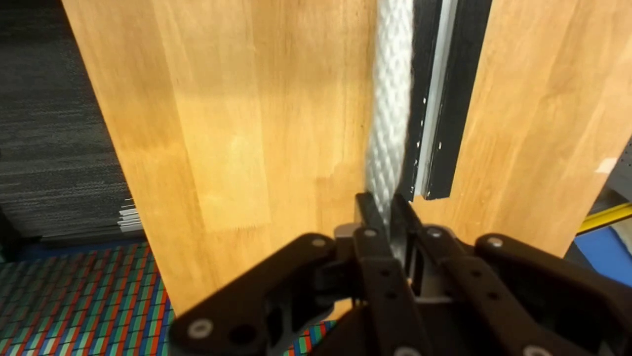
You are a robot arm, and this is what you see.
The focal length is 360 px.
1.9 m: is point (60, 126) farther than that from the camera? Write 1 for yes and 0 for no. 0
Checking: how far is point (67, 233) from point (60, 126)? 0.436 m
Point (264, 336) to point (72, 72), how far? 1.180 m
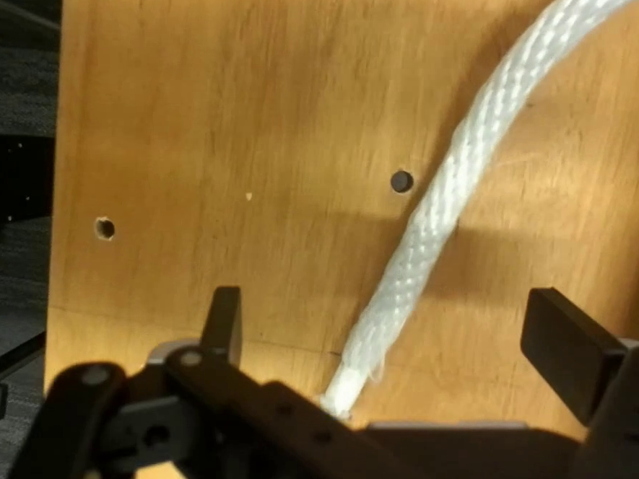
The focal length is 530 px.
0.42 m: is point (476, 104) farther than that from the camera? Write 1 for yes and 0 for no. 0
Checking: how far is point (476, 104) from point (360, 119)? 0.047 m
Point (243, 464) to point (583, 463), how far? 0.055 m
